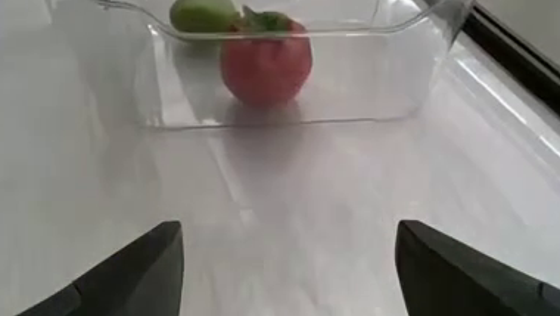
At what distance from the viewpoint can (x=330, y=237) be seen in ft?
0.964

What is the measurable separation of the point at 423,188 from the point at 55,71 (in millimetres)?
305

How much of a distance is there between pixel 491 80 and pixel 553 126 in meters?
0.063

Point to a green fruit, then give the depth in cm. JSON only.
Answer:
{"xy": [204, 14], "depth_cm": 39.4}

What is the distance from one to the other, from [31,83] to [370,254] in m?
0.295

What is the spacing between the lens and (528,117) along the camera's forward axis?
0.383 m

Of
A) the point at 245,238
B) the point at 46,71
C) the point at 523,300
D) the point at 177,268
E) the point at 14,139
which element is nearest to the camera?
the point at 523,300

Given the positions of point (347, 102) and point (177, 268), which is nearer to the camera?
point (177, 268)

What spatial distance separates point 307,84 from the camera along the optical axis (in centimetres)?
33.5

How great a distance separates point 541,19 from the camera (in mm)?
2200

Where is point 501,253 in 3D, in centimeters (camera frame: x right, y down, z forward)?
(13.2, 5.7, 29.4)

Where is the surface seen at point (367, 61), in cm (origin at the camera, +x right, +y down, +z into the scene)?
(5.8, -6.4, 32.5)

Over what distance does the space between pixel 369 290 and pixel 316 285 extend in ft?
0.097

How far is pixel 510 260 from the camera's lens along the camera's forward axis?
29.1 centimetres

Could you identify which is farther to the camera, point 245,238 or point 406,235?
point 245,238

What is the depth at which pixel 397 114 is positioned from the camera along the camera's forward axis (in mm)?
371

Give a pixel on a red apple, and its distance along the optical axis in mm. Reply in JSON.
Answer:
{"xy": [264, 61], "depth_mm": 314}

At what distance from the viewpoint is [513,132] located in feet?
1.217

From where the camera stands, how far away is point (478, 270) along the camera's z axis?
81 millimetres
